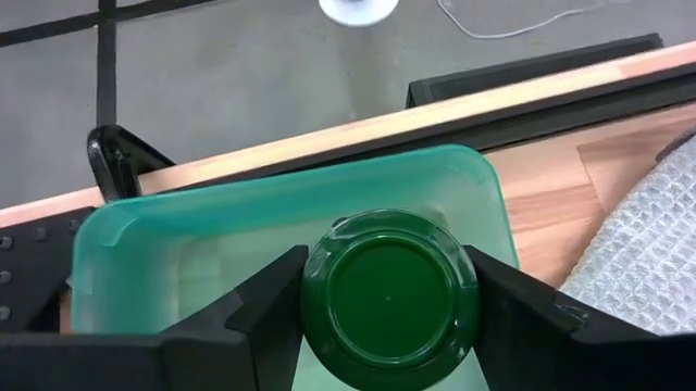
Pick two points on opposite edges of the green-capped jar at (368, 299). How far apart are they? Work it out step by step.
Actual size ≈ 4.3 cm
Opposite edges: (300, 299), (479, 299)
Apparent size = 479 − 300 = 179 px
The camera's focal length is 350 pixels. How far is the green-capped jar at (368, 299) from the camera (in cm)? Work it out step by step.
Depth = focal length × actual size / apparent size = 350 × 4.3 / 179 = 8.4 cm
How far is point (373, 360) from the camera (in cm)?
8.1
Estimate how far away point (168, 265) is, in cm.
21.3
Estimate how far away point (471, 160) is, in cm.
15.6
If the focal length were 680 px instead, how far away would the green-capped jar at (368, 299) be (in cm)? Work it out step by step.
Depth = focal length × actual size / apparent size = 680 × 4.3 / 179 = 16.3 cm
